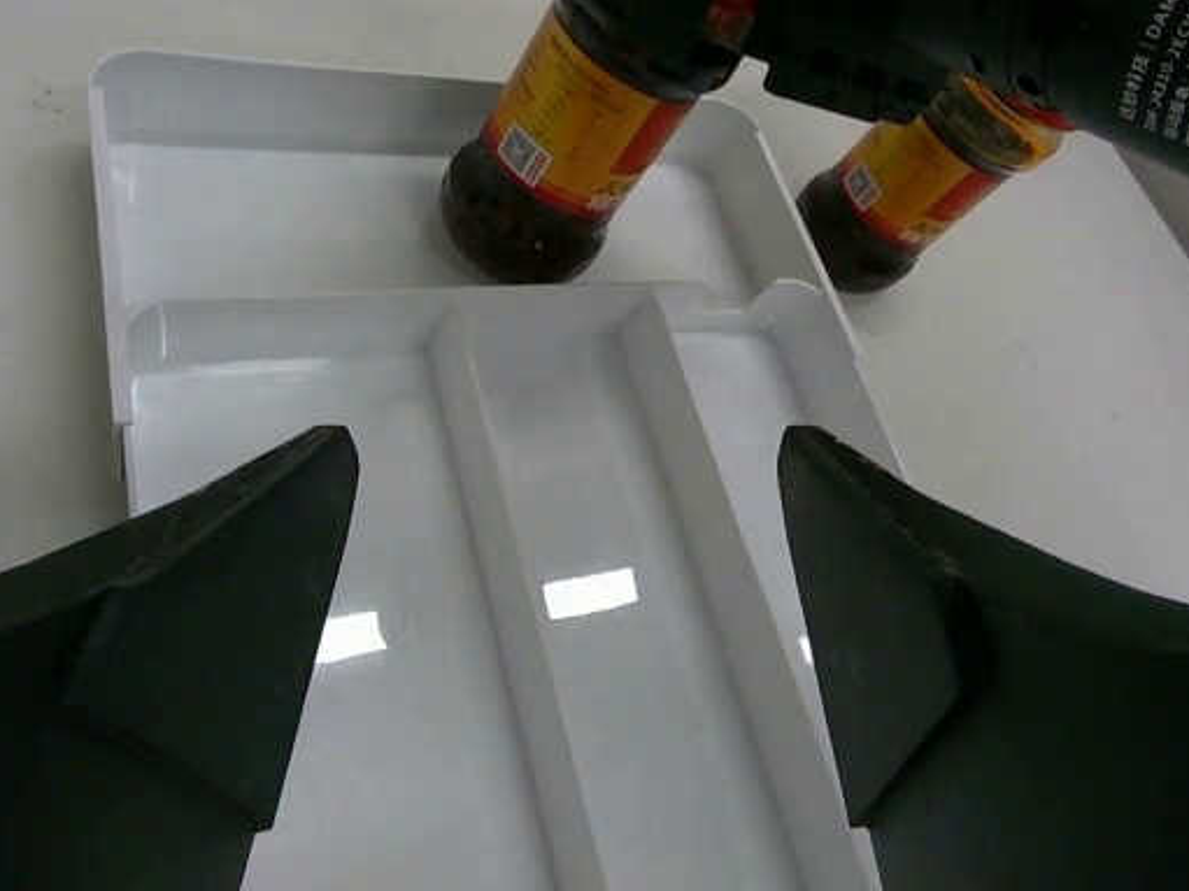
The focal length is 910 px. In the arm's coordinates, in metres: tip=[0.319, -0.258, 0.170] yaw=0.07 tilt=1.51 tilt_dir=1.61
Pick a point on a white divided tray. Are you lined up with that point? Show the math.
White divided tray: pixel (287, 159)
Going straight down, the gripper lands at: (355, 680)
Gap right in the picture ≈ -0.056 m
Gap up in the picture ≈ 0.186 m
Picture right, in the arm's axes = (cos(yaw), sin(yaw)) = (cos(0.07), sin(0.07)) = (0.998, 0.070)
Picture up, in the arm's axes = (-sin(yaw), cos(yaw)) = (-0.070, 0.998)
Move = gap right × picture right + gap up × picture up = -0.056 × (0.998, 0.070) + 0.186 × (-0.070, 0.998) = (-0.069, 0.182) m
Goal = tip + move = (0.319, -0.258) + (-0.069, 0.182) = (0.250, -0.076) m
Distance to move = √((-0.069)² + 0.182²) = 0.195 m
Lined up (within 0.02 m)? 0.195 ≥ 0.02, so no
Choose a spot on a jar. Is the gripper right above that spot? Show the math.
Jar: pixel (564, 159)
Going straight down, the gripper lands at: (355, 680)
Gap right in the picture ≈ 0.027 m
Gap up in the picture ≈ 0.146 m
Picture right, in the arm's axes = (cos(yaw), sin(yaw)) = (cos(0.07), sin(0.07)) = (0.998, 0.070)
Picture up, in the arm's axes = (-sin(yaw), cos(yaw)) = (-0.070, 0.998)
Move = gap right × picture right + gap up × picture up = 0.027 × (0.998, 0.070) + 0.146 × (-0.070, 0.998) = (0.017, 0.148) m
Goal = tip + move = (0.319, -0.258) + (0.017, 0.148) = (0.336, -0.110) m
Distance to move = √(0.017² + 0.148²) = 0.149 m
Lined up (within 0.02 m)? 0.149 ≥ 0.02, so no
